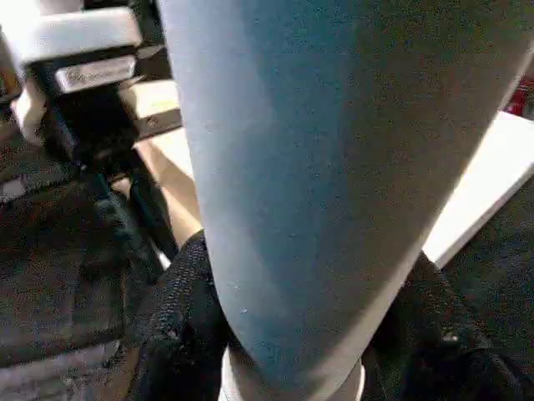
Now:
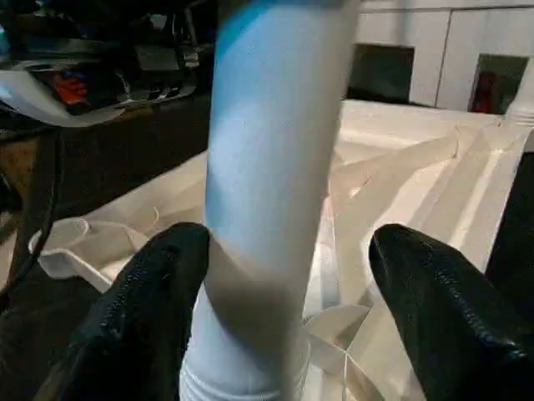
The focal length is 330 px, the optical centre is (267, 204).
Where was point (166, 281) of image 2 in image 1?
on the gripper
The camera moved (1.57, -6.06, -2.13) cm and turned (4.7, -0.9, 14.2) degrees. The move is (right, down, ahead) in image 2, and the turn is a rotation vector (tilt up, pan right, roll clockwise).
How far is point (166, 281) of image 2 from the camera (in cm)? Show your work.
In image 1: it moves with the camera, so can't triangulate
Estimated depth ≈ 6.9 cm
